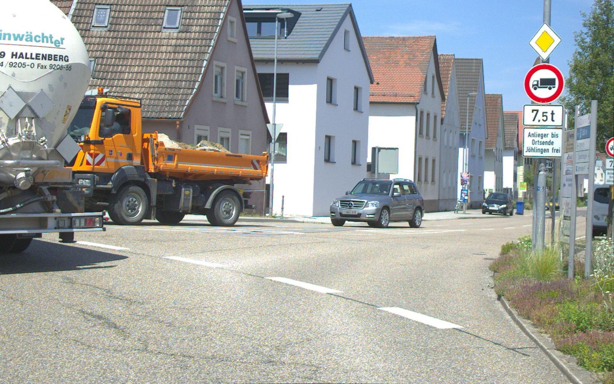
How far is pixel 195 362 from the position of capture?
28.1 ft

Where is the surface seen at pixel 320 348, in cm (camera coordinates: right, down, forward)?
(13, 134, 920)

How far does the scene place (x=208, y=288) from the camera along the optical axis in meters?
13.2

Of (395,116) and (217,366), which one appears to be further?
(395,116)

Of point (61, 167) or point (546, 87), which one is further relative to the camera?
point (546, 87)

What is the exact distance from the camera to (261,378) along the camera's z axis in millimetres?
7950

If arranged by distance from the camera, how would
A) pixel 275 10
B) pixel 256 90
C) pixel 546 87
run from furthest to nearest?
pixel 275 10, pixel 256 90, pixel 546 87

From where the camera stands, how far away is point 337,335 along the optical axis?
9900 mm

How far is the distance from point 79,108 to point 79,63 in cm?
60

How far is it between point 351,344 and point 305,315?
6.03 feet

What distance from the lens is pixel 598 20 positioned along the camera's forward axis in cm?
3395

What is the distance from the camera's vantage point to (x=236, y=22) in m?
40.6

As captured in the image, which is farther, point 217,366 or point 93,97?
point 93,97

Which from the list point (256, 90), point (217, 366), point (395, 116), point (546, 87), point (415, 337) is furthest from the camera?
point (395, 116)

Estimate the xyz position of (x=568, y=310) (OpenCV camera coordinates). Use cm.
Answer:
(256, 118, 1065)

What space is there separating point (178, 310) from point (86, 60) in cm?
450

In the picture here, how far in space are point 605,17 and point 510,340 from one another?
84.5 ft

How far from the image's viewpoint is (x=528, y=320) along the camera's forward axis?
1102 centimetres

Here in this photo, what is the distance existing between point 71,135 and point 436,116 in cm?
5698

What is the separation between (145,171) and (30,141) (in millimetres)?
12001

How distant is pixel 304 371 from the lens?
324 inches

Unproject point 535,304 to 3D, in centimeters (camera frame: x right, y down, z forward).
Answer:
(245, 122, 1161)

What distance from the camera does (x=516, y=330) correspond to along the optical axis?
10570 mm
